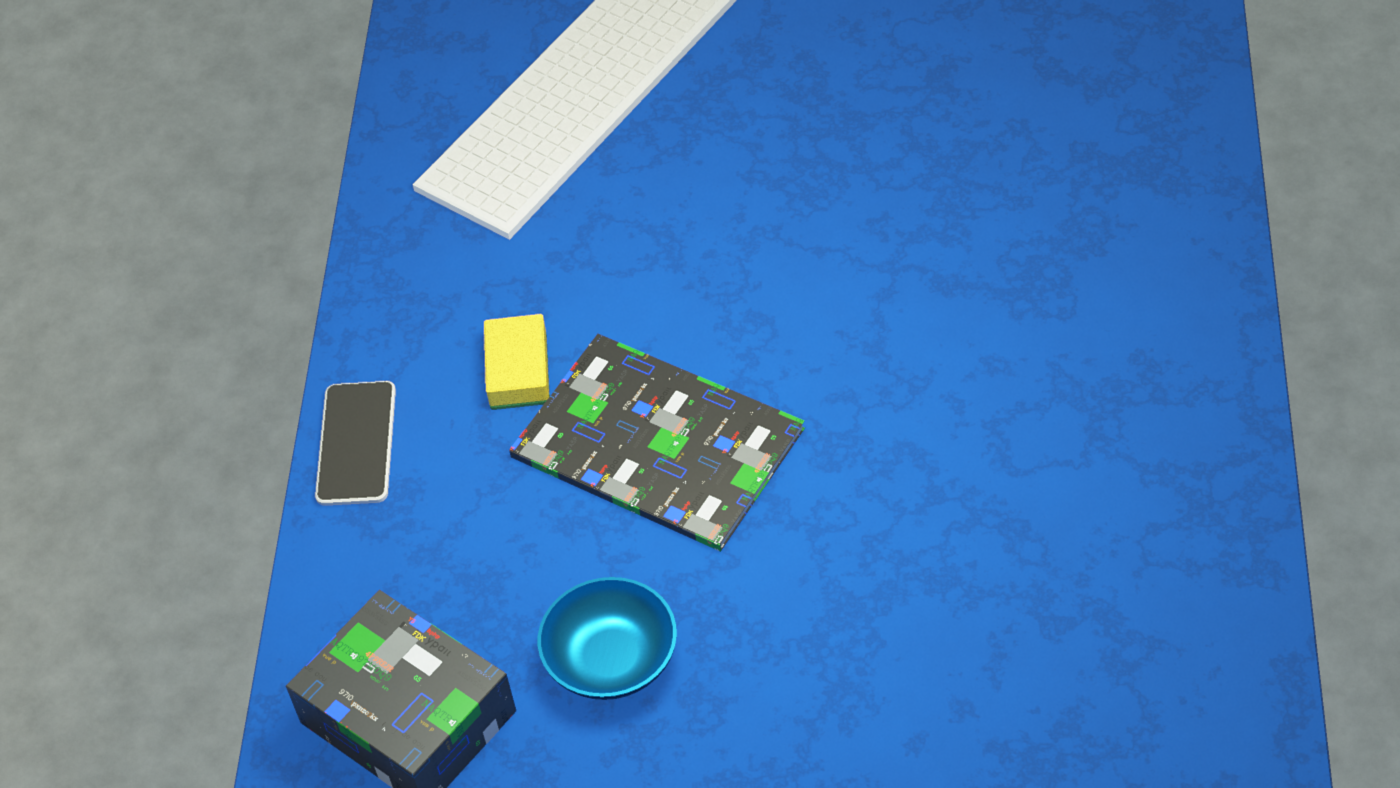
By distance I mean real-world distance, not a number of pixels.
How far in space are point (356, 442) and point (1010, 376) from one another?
0.65 meters

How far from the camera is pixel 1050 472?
2.46 metres

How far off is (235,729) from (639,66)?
115.8 centimetres

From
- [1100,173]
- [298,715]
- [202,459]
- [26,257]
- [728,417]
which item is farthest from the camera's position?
[26,257]

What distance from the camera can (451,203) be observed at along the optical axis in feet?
8.91

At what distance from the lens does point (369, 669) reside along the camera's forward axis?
2.31 metres

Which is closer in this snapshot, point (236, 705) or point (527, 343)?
point (527, 343)

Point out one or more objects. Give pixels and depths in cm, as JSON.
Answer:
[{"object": "keyboard", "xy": [564, 108], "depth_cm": 278.0}, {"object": "book", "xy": [658, 441], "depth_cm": 250.4}]

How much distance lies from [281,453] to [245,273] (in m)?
0.35

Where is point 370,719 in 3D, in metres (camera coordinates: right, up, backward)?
(-0.291, -0.287, -2.276)

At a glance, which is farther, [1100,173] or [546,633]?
[1100,173]

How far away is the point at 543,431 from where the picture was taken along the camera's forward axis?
2.52 m

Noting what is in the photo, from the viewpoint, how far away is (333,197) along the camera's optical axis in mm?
4001

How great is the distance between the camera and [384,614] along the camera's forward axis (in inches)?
92.21

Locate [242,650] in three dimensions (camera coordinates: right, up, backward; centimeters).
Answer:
(-62.3, -34.9, -350.7)

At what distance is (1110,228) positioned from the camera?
8.653 feet

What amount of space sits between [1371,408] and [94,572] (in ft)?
5.90

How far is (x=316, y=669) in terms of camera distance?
2.31 meters
